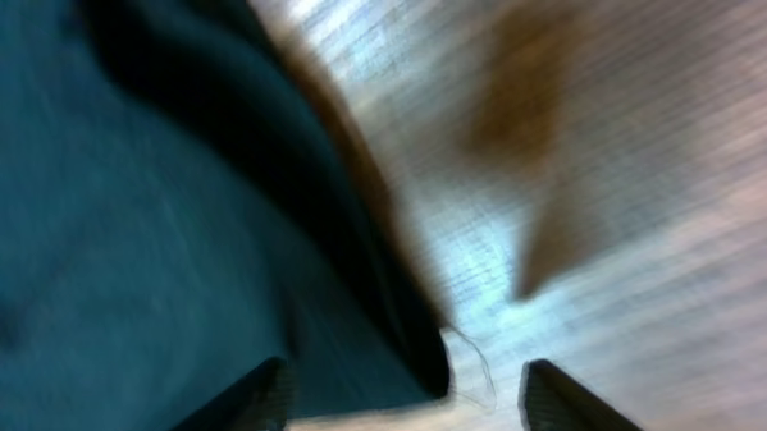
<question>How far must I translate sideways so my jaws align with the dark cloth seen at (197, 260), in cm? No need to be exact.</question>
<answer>Left by 6cm.</answer>
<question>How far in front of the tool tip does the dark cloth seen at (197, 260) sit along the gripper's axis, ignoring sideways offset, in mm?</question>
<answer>Roughly 24mm.</answer>
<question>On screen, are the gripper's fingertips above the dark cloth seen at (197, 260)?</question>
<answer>No.</answer>
